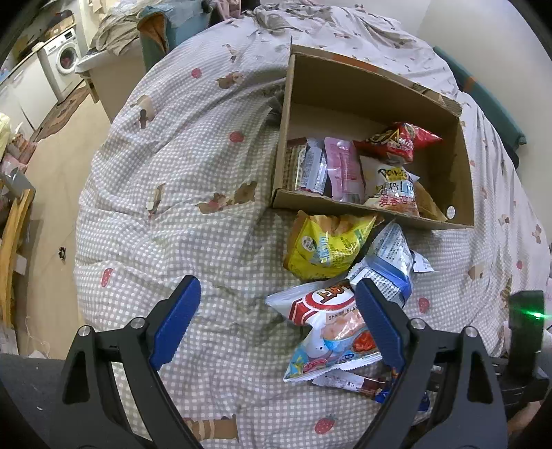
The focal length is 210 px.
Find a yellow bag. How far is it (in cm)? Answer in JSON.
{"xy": [327, 246], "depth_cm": 18.1}
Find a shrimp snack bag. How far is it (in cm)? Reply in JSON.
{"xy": [330, 327], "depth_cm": 15.5}
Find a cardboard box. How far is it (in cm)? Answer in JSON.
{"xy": [344, 89], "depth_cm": 24.7}
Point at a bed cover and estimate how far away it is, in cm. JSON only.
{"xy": [179, 213], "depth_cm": 23.6}
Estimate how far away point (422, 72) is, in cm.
57.2
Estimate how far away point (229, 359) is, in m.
0.18
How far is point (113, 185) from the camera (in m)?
0.23
